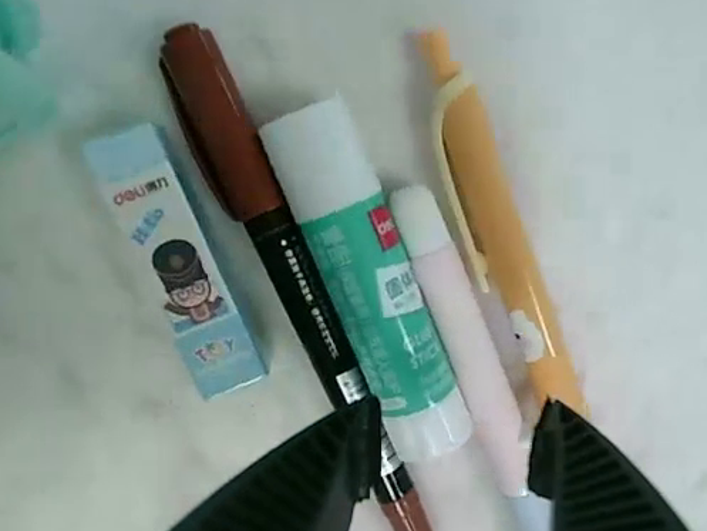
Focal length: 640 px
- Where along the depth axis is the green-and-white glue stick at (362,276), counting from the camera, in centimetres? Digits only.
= 14.4
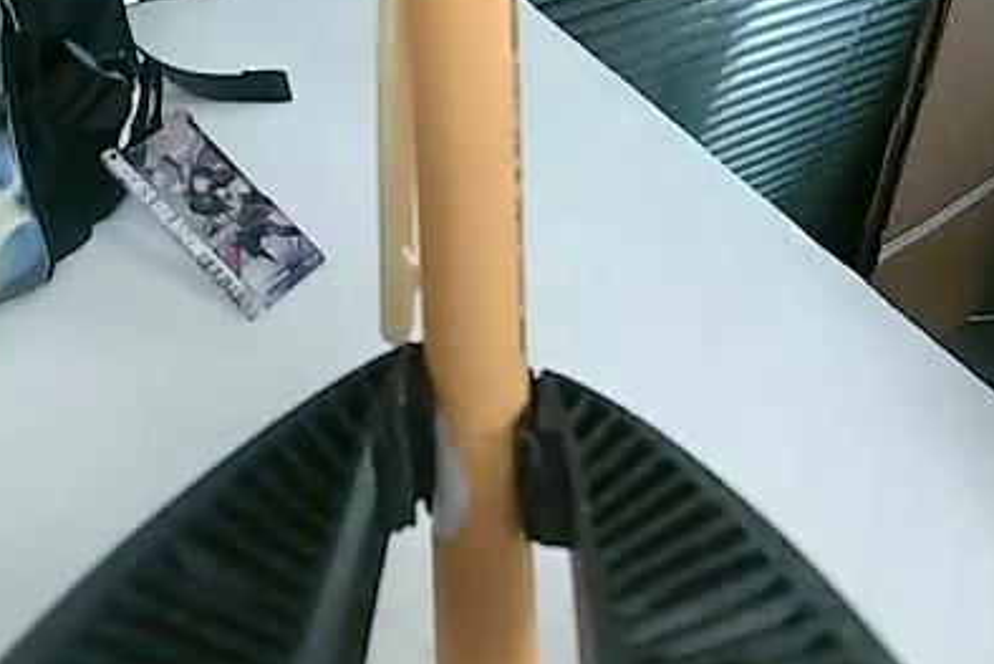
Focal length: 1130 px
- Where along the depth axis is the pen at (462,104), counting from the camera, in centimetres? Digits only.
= 12.5
